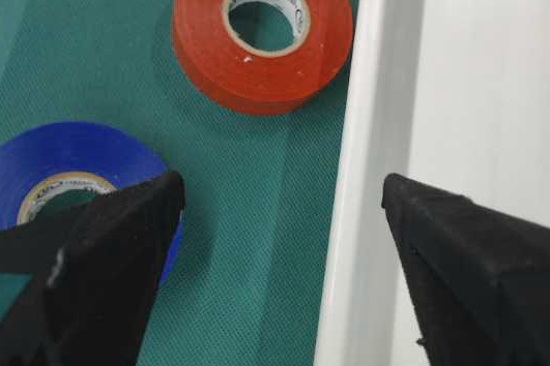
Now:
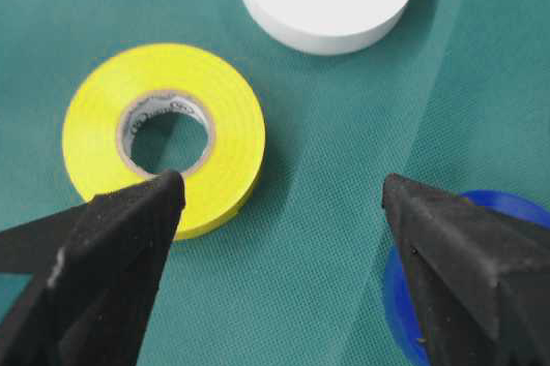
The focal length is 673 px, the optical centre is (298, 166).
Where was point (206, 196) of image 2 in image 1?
out of view
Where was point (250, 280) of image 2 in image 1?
out of view
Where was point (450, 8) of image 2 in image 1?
out of view
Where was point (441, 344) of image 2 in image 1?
on the gripper
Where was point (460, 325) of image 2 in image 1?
on the gripper
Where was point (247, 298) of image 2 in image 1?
out of view
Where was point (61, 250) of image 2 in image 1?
on the gripper
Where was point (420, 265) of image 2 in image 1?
on the gripper
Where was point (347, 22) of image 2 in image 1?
out of view
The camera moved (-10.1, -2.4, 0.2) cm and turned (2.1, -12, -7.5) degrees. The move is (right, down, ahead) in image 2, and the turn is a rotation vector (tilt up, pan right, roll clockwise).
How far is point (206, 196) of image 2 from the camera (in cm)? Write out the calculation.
In image 1: out of view, so can't triangulate
Depth by eye ≈ 24.4 cm
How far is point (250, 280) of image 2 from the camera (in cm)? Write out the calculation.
In image 1: out of view, so can't triangulate
Depth by eye ≈ 25.7 cm
